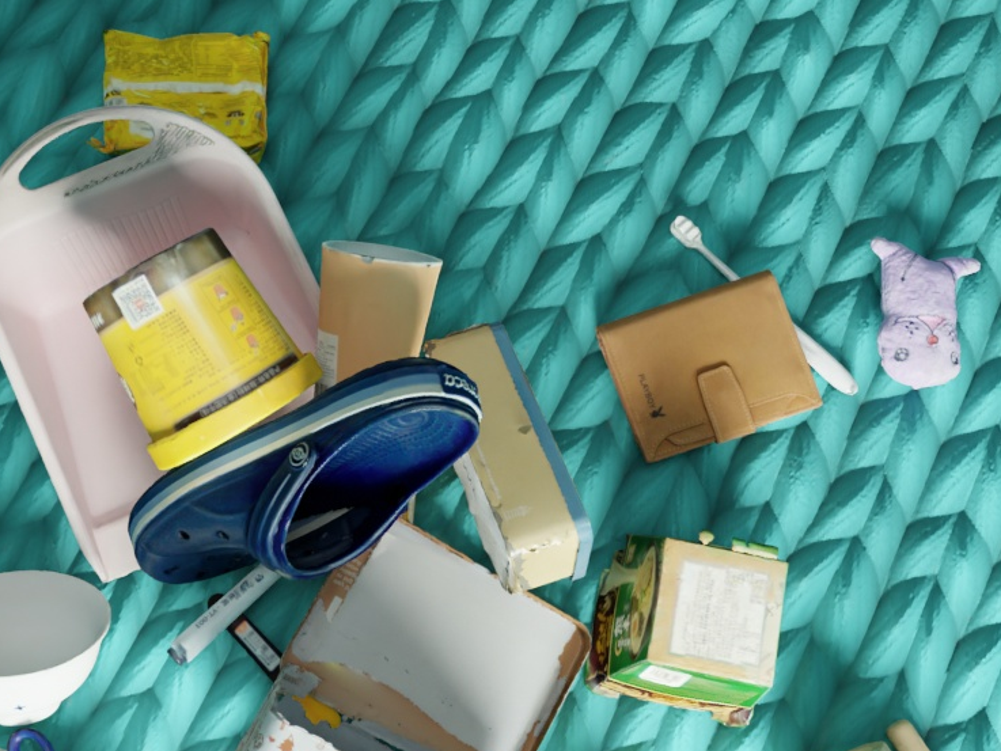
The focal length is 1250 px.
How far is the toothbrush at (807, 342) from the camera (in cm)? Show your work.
Edges: (672, 220), (855, 393)
Real size parallel to the image plane ~ 18.2 cm
Size in the image = sqrt((855 - 672)**2 + (393 - 220)**2) = 252 px
Distance = focal length * real size / size in the image = 1250 * 18.2 / 252 = 90.3 cm
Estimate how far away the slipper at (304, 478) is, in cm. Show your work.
Edges: (143, 572), (479, 396)
Real size parallel to the image plane ~ 23.3 cm
Size in the image = sqrt((479 - 143)**2 + (572 - 396)**2) = 379 px
Distance = focal length * real size / size in the image = 1250 * 23.3 / 379 = 76.8 cm
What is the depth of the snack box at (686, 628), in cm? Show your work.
Edges: (595, 601), (778, 644)
Real size parallel to the image plane ~ 12.1 cm
Size in the image = sqrt((778 - 595)**2 + (644 - 601)**2) = 188 px
Distance = focal length * real size / size in the image = 1250 * 12.1 / 188 = 80.5 cm
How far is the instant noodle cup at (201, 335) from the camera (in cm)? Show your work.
Edges: (149, 258), (247, 430)
Real size parallel to the image plane ~ 12.2 cm
Size in the image = sqrt((247 - 149)**2 + (430 - 258)**2) = 198 px
Distance = focal length * real size / size in the image = 1250 * 12.2 / 198 = 77.0 cm
